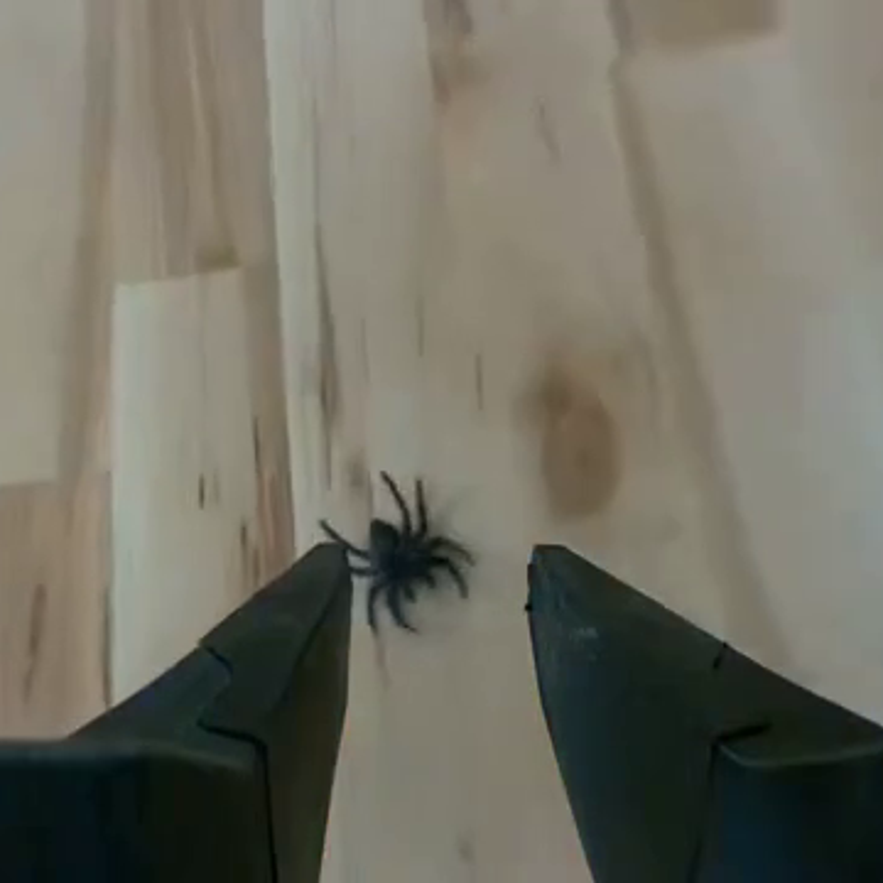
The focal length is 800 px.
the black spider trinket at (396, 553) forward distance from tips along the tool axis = 6.1 centimetres
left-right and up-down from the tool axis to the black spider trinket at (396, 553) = 0.6 centimetres left, 2.7 centimetres down
